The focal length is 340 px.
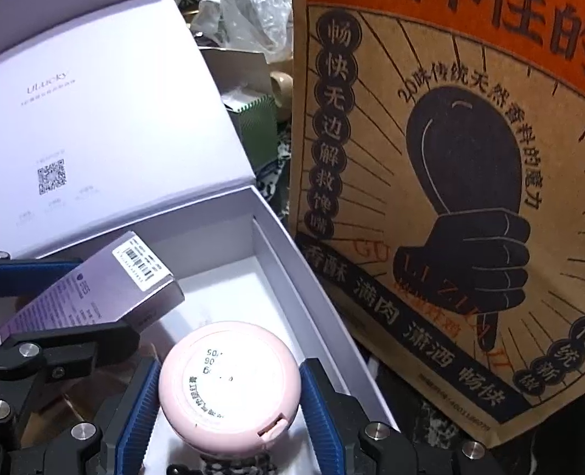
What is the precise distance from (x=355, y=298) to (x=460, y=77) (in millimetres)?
109

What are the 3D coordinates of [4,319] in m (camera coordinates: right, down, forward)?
(-0.180, 0.048, 0.150)

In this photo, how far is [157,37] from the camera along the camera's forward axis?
20.3 cm

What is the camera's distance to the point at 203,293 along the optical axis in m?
0.194

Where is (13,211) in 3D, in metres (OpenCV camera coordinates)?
(-0.159, -0.021, 0.147)

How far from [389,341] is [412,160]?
8.8 cm

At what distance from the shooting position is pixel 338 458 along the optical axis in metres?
0.068

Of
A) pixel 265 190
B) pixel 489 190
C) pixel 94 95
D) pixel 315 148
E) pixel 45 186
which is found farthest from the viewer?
pixel 265 190

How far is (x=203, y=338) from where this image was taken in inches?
4.29

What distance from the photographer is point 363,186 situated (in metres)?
0.123

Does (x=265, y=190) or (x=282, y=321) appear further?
(x=265, y=190)

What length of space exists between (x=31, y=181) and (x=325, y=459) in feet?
0.670

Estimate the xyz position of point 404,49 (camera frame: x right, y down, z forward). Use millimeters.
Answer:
(35, -55, 84)

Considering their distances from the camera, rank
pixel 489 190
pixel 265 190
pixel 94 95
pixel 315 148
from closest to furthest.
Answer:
pixel 489 190, pixel 315 148, pixel 94 95, pixel 265 190

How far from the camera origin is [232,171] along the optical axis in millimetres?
178

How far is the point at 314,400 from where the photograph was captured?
94mm

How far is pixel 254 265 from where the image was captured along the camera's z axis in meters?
0.208

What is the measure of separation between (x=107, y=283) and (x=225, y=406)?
77 millimetres

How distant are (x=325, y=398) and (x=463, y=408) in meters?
0.090

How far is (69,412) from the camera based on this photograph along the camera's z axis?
0.334 ft

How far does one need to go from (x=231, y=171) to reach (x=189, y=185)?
0.024 meters

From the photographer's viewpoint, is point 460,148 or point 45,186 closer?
point 460,148

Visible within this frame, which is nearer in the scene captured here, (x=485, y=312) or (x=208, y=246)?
(x=485, y=312)
